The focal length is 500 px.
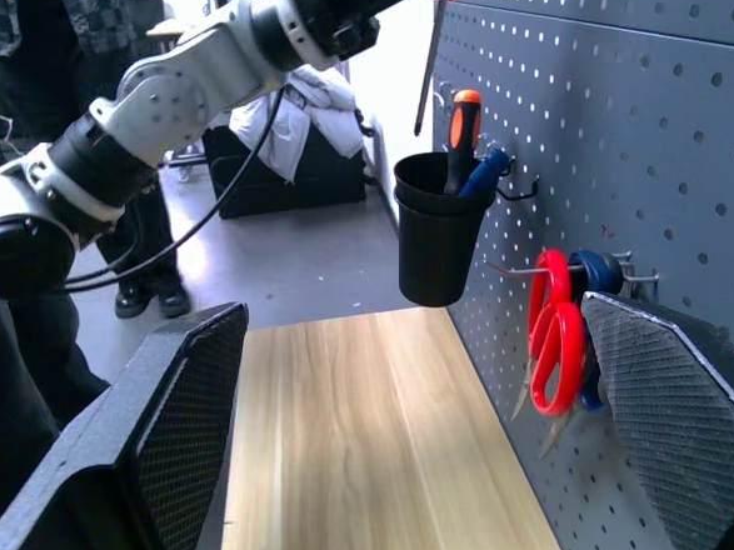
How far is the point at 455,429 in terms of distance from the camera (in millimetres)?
521

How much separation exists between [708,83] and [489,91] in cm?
24.4

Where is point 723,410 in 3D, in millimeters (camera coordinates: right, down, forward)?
(47, 18, 64)

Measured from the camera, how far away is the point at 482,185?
1.210ft

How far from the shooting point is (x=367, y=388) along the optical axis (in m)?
0.585

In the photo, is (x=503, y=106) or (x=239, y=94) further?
(x=503, y=106)

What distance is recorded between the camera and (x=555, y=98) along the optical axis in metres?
0.332

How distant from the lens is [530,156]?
375 millimetres

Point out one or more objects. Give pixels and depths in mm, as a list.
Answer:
- orange-handled screwdriver (460,121): 373 mm

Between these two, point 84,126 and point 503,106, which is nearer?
point 84,126

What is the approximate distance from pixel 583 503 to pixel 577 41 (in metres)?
0.319

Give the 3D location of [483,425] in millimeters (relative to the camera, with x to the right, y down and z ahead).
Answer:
(124, 160, 523)

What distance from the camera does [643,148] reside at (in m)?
0.255

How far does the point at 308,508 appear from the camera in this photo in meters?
0.456

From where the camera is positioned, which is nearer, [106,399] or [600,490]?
[106,399]

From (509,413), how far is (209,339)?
0.470m

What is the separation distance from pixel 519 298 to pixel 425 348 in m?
0.223

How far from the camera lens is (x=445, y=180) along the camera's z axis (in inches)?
15.97
